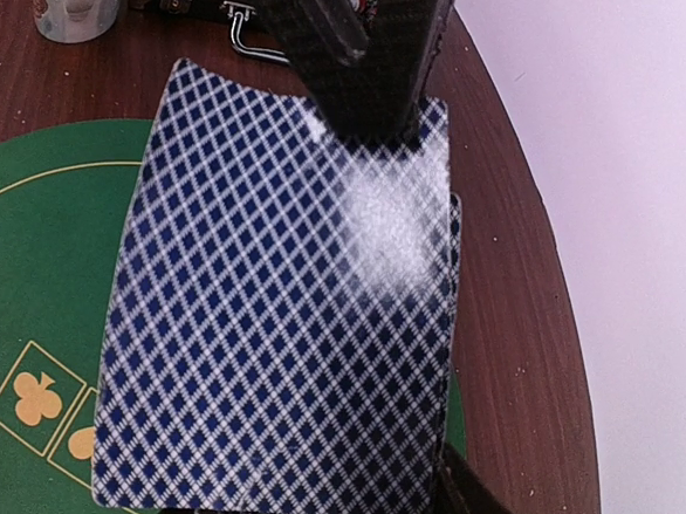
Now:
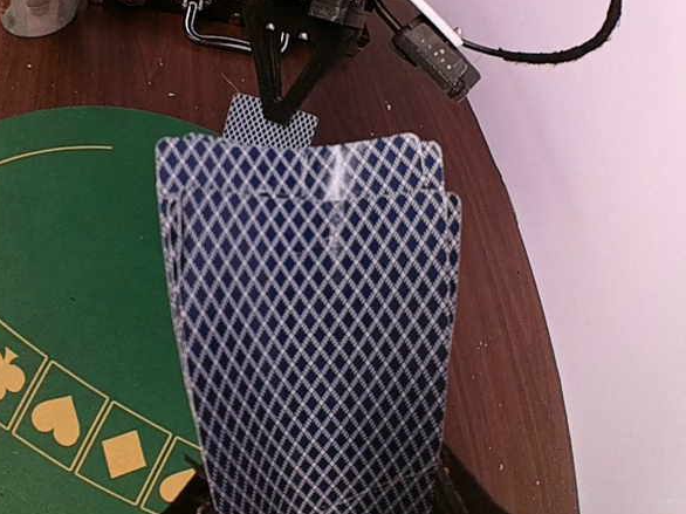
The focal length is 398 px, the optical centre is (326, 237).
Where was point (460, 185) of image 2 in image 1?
[503, 208]
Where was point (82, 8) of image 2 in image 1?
[122, 15]
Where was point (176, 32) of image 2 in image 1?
[221, 43]
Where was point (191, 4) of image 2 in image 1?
[237, 14]
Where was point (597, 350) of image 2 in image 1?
[630, 377]
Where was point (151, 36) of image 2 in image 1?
[195, 47]
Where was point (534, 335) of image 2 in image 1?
[569, 360]
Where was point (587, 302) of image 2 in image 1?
[622, 329]
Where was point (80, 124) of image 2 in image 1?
[121, 138]
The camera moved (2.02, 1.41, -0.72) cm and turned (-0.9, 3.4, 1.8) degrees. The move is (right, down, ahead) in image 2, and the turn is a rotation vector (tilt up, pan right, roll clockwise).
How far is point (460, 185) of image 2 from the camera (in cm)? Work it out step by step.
In image 1: (503, 208)
Lens distortion: too large to triangulate
Depth by eye: about 44.6 cm
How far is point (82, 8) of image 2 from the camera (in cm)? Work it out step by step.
In image 1: (122, 15)
Lens distortion: too large to triangulate
Depth by eye: about 27.3 cm
